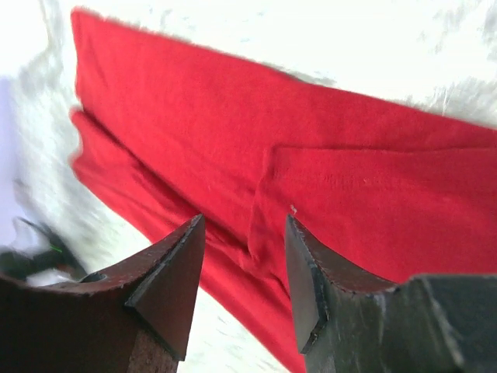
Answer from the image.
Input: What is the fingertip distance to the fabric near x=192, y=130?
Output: It's 17.4 centimetres.
